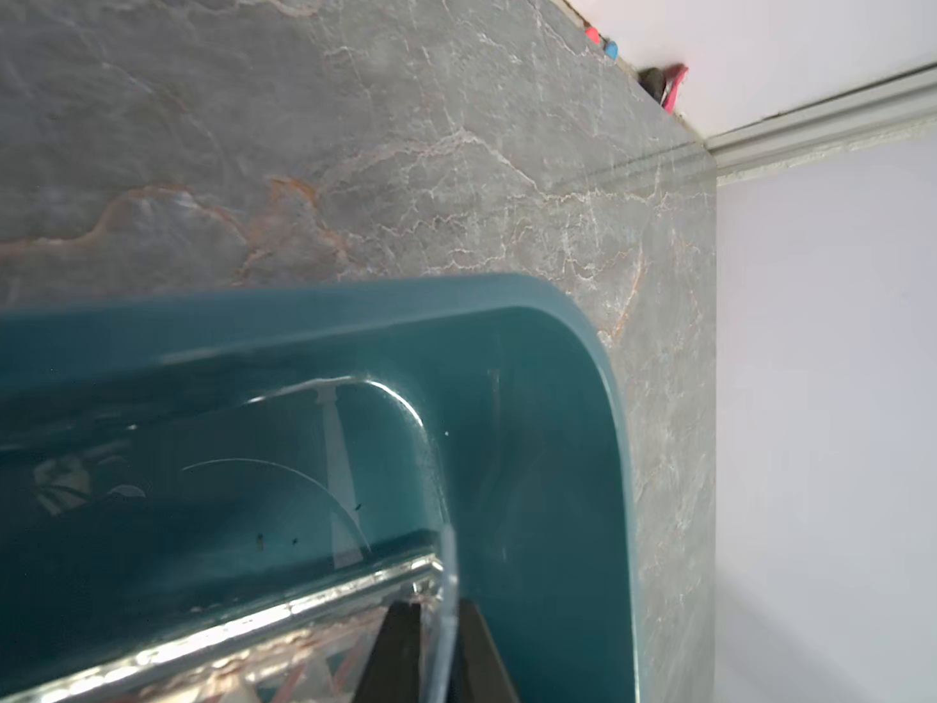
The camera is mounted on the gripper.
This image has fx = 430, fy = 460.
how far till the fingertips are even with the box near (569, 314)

0.021 m

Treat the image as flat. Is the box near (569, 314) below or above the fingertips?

Above

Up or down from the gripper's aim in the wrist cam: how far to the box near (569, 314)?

Up by 0.060 m

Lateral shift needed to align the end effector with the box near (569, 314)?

Right by 0.029 m

